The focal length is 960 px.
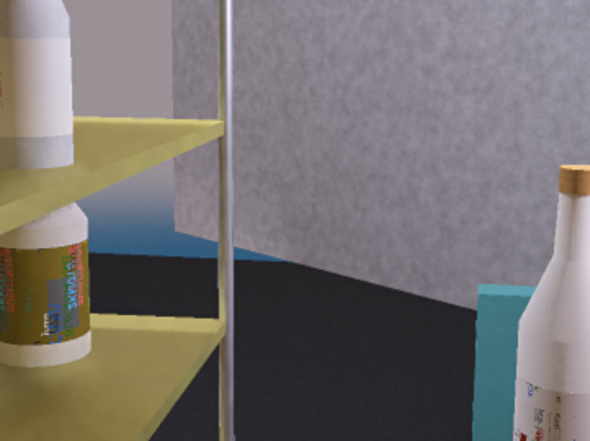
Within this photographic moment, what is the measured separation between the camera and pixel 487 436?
2868 millimetres

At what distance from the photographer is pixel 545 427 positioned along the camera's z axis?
66.3cm

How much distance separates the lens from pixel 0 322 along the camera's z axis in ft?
2.156

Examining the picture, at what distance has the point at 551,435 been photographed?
66.2cm

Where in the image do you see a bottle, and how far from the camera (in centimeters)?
(567, 405), 65.3 centimeters

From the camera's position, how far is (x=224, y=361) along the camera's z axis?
764 mm
